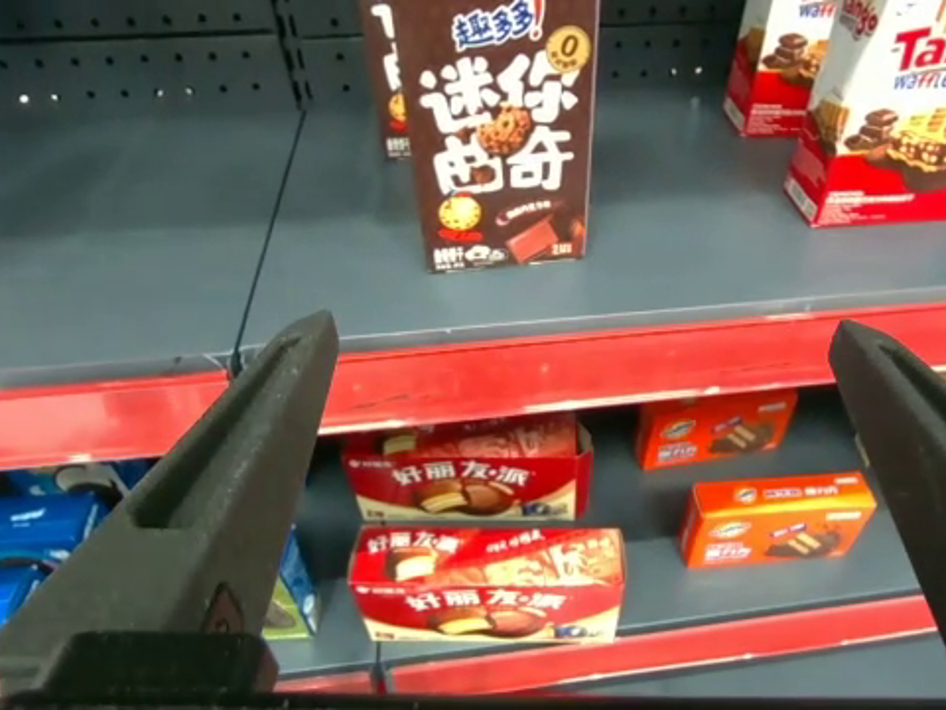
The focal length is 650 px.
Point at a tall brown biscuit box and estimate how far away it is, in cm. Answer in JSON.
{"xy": [495, 56], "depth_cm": 28.6}
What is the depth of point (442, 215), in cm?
33.5
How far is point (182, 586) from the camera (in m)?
0.067
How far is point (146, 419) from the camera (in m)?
0.309
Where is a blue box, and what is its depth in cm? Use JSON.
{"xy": [26, 531], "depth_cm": 56.3}
